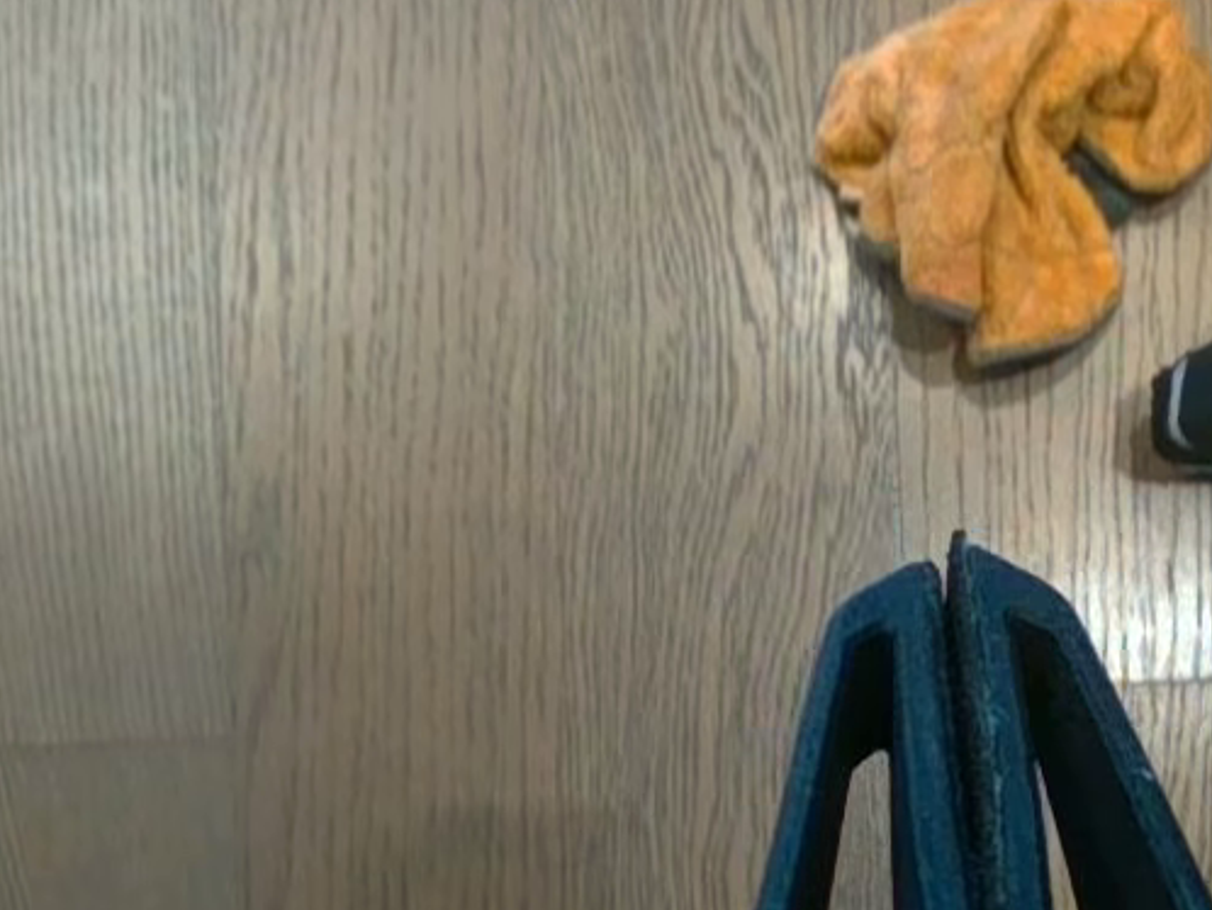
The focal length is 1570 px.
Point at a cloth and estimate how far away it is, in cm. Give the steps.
Location: (1013, 156)
Endpoints: (884, 253), (1198, 44)
Size in the image = sqrt((1198 - 884)^2 + (253 - 44)^2) = 377 px
Real size: about 13.1 cm
Distance from the camera = focal length * real size / size in the image = 1570 * 13.1 / 377 = 54.6 cm
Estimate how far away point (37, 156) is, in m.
0.591
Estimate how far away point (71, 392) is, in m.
0.587
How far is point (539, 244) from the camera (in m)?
0.584
